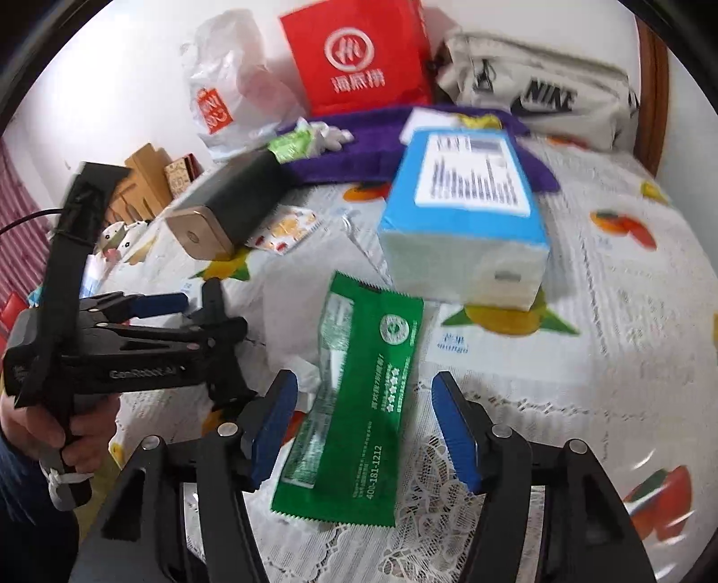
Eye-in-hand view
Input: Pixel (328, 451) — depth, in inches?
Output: 4.3 in
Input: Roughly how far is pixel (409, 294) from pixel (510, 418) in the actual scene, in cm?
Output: 9.4 cm
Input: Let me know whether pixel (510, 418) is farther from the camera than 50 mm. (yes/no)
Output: yes
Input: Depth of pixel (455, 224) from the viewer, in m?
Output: 0.125 m
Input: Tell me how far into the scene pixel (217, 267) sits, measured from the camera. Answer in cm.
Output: 24.6 cm
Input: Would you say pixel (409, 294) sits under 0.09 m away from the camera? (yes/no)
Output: no
